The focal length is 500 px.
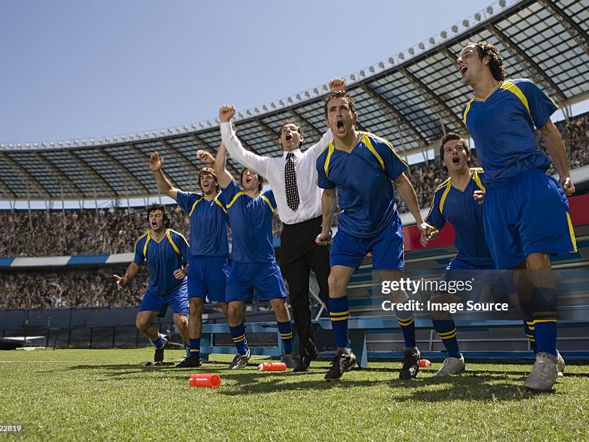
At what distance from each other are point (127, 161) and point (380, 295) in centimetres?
3891

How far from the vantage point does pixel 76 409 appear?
8.54 ft

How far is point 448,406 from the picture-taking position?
247cm

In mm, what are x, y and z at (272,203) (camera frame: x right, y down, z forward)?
(-283, -223, 6462)

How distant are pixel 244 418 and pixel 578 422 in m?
1.42

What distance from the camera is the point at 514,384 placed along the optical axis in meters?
3.36

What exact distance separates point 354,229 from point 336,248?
22 cm

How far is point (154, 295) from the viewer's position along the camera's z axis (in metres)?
7.66

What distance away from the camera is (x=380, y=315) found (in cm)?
531

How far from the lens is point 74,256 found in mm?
39865

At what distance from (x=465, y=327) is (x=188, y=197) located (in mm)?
4269

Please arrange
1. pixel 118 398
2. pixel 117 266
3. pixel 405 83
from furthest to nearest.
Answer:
pixel 117 266, pixel 405 83, pixel 118 398

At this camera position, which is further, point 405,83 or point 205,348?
point 405,83

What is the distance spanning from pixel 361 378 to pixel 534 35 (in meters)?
25.9

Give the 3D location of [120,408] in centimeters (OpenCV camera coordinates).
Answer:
(-90, 97, 261)

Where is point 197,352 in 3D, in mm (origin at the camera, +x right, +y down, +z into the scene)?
(-1286, 1747, 6641)

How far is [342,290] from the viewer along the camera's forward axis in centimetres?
430

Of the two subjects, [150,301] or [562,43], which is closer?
[150,301]

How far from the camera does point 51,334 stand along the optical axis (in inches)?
807

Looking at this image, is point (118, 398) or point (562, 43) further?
point (562, 43)

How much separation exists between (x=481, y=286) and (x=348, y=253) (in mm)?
1129

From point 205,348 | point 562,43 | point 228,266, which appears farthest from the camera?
point 562,43

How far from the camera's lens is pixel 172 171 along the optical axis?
137ft
